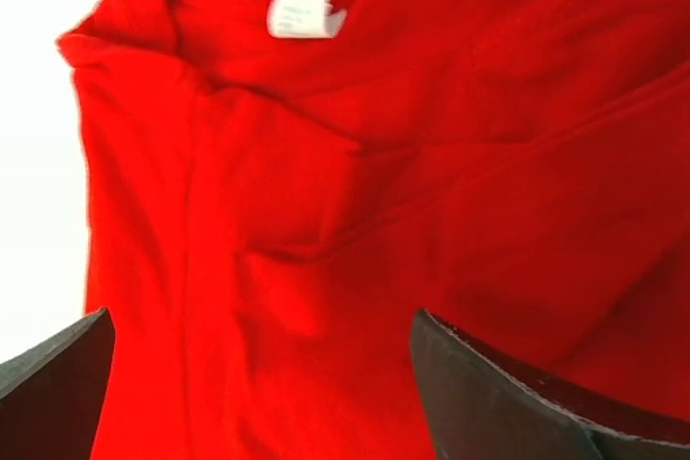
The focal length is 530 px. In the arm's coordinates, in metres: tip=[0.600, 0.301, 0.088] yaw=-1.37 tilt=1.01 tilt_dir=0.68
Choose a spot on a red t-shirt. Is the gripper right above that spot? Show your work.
Red t-shirt: pixel (481, 156)
Spot straight below the gripper: (346, 307)
Gap right in the image ≈ 0.048 m
Gap up in the image ≈ 0.049 m
Image right, in the arm's axes = (cos(yaw), sin(yaw)) = (cos(-1.37), sin(-1.37)) = (0.199, -0.980)
Image up, in the arm's axes = (-sin(yaw), cos(yaw)) = (0.980, 0.199)
Move = gap right * image right + gap up * image up = 0.048 * (0.199, -0.980) + 0.049 * (0.980, 0.199) = (0.058, -0.037) m
Goal = tip + move = (0.600, 0.301) + (0.058, -0.037) = (0.658, 0.264) m
Distance to move = sqrt(0.058^2 + (-0.037)^2) = 0.069 m
Lined up (within 0.02 m)? 0.069 >= 0.02, so no
